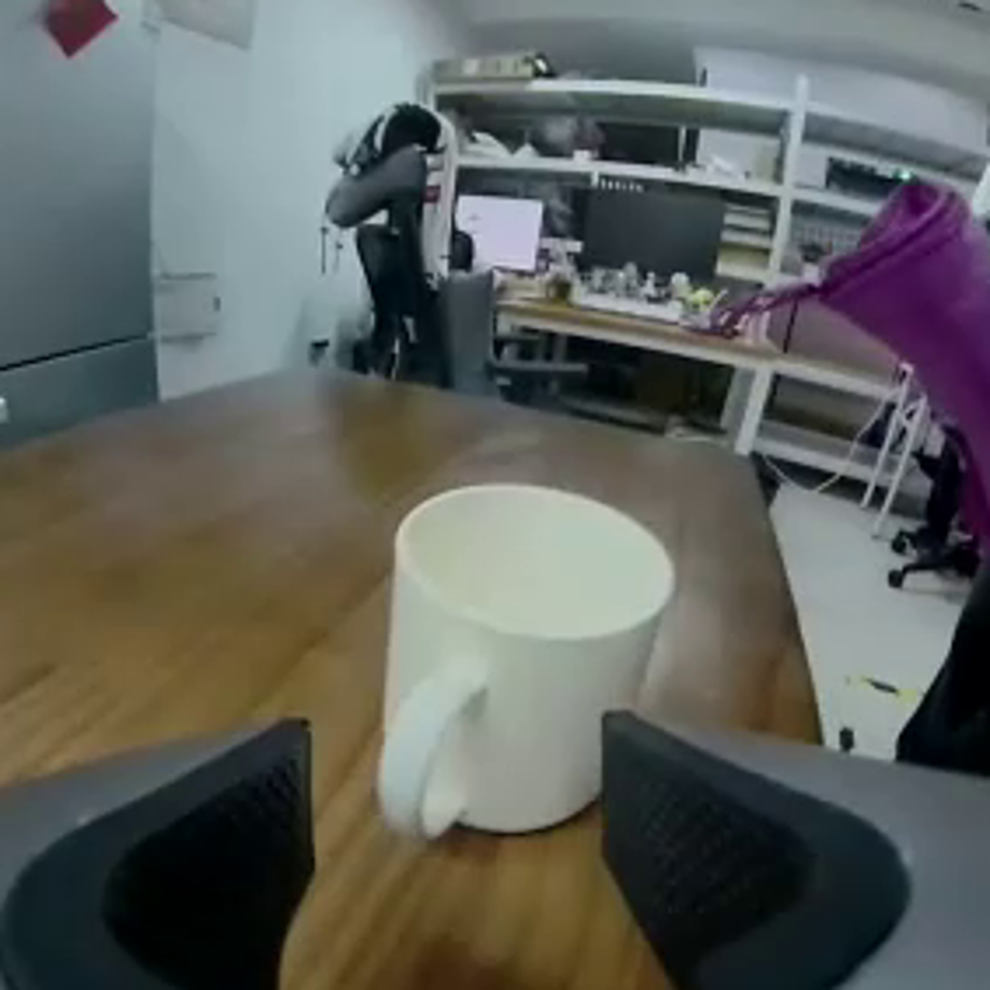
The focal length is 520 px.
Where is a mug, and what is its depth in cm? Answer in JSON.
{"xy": [519, 652], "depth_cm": 12.7}
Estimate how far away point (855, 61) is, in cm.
228.6
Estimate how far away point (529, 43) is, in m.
3.066
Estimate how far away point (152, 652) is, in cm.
21.8
